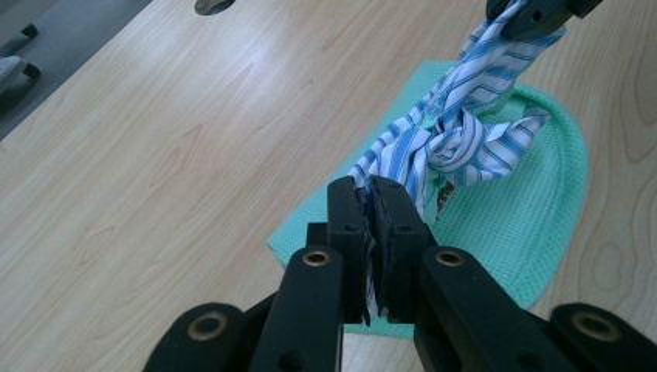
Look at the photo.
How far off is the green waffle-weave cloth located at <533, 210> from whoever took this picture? 18.4 cm, roughly.
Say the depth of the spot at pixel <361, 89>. 25.2 cm from the camera.
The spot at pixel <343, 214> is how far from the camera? 8.6 cm.
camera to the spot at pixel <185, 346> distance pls Around 5.2 cm.
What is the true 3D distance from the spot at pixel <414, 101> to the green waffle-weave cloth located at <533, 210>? approx 10.2 cm
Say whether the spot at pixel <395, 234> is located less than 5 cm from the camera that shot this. no
